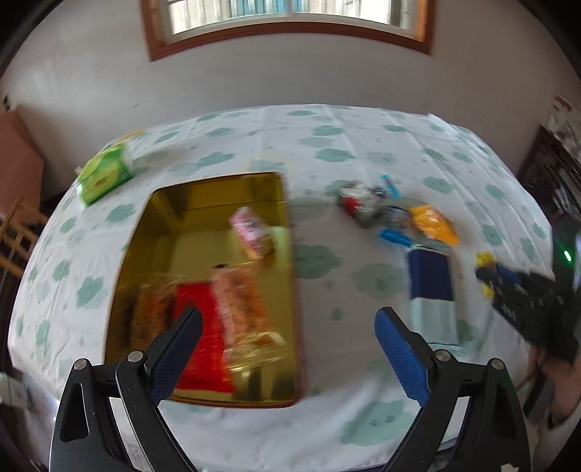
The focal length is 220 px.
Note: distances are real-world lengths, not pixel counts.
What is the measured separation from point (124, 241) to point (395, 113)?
2.326ft

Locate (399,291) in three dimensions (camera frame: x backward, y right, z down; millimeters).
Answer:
(-215, 118, 47)

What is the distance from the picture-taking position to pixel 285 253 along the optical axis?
0.814ft

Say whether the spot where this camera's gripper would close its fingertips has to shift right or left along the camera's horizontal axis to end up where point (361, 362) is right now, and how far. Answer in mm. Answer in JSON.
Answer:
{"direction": "right", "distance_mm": 66}

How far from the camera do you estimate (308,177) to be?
0.324m

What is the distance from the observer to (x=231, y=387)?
160 millimetres

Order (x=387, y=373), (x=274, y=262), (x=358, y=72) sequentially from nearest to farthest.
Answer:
(x=387, y=373) < (x=274, y=262) < (x=358, y=72)

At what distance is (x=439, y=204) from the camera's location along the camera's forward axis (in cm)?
29.0

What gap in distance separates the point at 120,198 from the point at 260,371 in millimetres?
385

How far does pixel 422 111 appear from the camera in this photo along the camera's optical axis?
40.21 inches

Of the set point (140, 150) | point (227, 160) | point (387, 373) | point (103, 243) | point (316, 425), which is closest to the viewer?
point (316, 425)

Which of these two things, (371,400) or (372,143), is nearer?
(371,400)

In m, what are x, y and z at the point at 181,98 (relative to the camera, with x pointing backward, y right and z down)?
(-0.951, -0.612, -0.840)

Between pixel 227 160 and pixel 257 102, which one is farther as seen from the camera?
pixel 257 102

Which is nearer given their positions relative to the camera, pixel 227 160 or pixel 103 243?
pixel 103 243

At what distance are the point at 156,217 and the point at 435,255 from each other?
35.0 cm

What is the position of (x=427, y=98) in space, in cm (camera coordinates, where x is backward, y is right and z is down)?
(-94.4, 84.3, -90.3)

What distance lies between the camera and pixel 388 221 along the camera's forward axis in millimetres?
247

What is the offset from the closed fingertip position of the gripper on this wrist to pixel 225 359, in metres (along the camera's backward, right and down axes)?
(-0.036, -0.053, 0.060)

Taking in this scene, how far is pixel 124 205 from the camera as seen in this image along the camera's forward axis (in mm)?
314

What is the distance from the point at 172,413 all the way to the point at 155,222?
229 mm

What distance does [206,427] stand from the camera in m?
0.142

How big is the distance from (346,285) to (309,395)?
11.5 centimetres

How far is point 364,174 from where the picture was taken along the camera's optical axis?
32.8 cm

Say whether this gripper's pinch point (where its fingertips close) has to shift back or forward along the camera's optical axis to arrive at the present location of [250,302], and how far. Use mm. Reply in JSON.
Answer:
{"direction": "forward", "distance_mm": 59}

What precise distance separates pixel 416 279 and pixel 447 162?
335mm

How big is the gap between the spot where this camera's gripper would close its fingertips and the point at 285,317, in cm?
8.3
